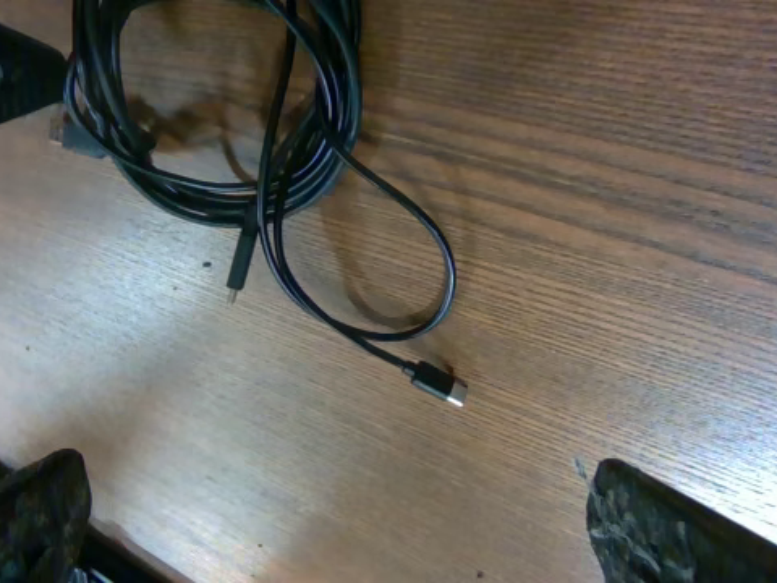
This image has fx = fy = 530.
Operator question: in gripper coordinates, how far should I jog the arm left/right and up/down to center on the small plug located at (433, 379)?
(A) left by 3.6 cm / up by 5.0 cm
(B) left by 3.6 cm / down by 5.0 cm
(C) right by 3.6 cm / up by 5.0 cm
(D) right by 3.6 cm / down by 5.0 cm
(D) right by 3.6 cm / down by 5.0 cm
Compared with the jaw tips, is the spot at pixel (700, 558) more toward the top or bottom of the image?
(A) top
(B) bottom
(B) bottom
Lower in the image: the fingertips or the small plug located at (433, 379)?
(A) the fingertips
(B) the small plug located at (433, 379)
(A) the fingertips
